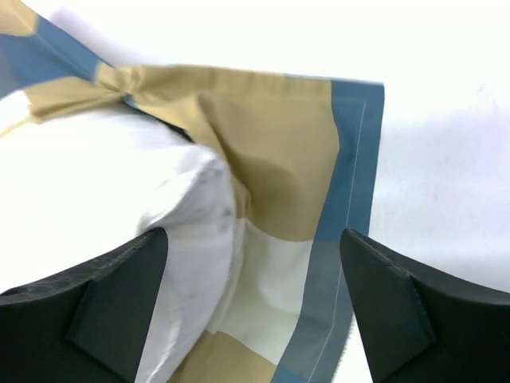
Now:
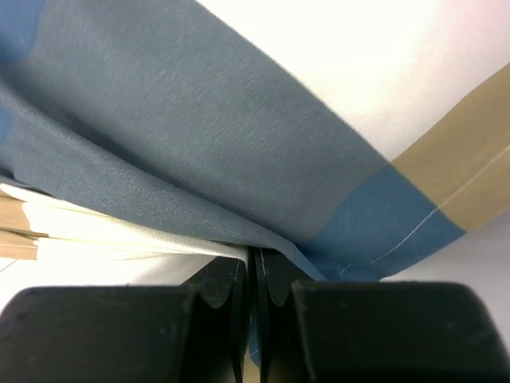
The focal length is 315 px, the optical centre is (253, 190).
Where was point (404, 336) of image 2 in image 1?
on the gripper
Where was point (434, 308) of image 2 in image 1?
on the gripper
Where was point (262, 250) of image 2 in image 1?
on the gripper
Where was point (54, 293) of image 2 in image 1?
on the gripper
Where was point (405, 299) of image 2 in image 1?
on the gripper
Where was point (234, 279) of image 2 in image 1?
on the gripper
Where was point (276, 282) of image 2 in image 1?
on the gripper
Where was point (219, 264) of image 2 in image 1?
on the gripper
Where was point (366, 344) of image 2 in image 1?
on the gripper
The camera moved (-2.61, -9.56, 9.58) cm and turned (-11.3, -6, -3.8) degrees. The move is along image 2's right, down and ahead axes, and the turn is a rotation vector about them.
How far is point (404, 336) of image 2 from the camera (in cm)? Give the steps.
Same point in image 1: it moves with the camera, so can't triangulate
Estimated depth ≈ 3.0 cm
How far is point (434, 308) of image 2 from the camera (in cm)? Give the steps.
Same point in image 1: it moves with the camera, so can't triangulate
Estimated depth ≈ 3.1 cm
